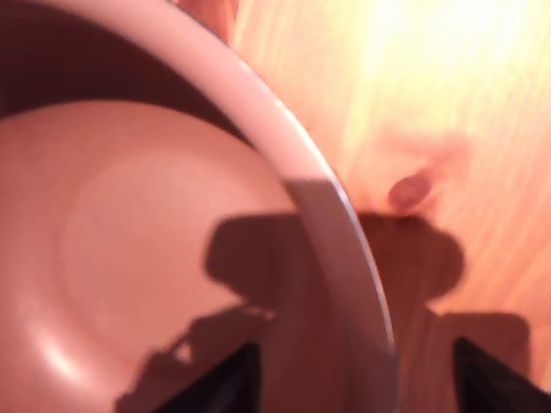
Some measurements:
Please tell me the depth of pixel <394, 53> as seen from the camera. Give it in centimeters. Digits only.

21.0

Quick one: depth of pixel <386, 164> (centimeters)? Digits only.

21.6

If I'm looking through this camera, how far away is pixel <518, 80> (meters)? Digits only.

0.201

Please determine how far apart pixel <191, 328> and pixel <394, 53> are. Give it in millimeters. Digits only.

128

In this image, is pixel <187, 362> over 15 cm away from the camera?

yes

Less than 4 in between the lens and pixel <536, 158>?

no

